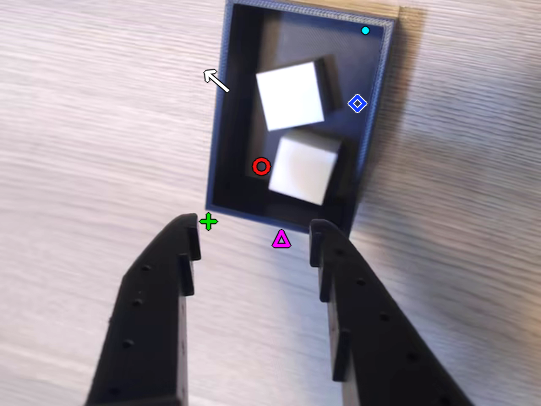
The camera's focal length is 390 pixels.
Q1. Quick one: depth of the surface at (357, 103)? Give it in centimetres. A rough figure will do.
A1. Approximately 17 cm.

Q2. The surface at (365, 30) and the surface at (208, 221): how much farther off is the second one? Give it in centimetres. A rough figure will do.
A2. Approximately 5 cm.

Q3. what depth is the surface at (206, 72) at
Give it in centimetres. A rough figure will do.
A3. Approximately 18 cm.

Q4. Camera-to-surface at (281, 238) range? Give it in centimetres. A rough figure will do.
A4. Approximately 19 cm.

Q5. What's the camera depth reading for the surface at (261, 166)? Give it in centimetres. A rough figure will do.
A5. Approximately 19 cm.

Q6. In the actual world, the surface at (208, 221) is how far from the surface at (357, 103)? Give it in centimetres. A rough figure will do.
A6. Approximately 10 cm.

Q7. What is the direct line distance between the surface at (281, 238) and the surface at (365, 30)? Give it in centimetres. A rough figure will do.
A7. Approximately 11 cm.

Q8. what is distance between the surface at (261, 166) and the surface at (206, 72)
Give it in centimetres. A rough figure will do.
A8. Approximately 5 cm.

